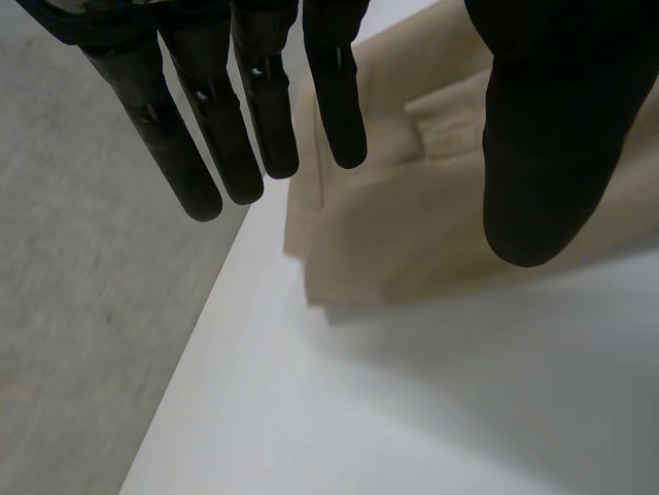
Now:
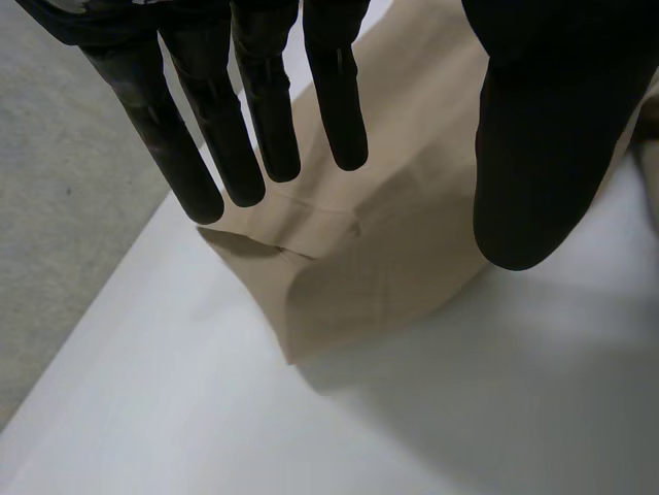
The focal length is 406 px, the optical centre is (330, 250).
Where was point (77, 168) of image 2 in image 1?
[115, 293]
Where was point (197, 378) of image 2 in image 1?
out of view
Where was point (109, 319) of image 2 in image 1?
[167, 453]
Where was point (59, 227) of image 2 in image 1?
[104, 357]
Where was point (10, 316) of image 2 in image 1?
[66, 463]
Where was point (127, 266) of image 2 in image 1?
[177, 386]
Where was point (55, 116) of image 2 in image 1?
[87, 246]
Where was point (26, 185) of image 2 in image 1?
[67, 321]
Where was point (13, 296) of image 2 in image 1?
[67, 441]
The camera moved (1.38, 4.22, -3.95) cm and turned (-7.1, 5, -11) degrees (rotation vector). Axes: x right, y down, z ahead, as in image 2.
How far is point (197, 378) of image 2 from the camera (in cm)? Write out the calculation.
Match in image 1: out of view, so can't triangulate
Depth by eye ~ 26.0 cm
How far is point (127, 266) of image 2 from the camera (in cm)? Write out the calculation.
Match in image 1: (177, 386)
Lens distortion: small
With the camera's turn undone = (177, 386) rotated by (7.1, -5, 11) degrees = (121, 302)
Disparity in y = 302 - 266 = 36 px
Pixels from centre = 302 - 250 = 52 px
Depth = (focal length * move down - pixels from centre * move ahead) / disparity = (406 * 4.22 - 52 * (-3.95)) / 36 = (1713.32 - (-205.4)) / 36 = 1918.72 / 36 = 53.3 cm
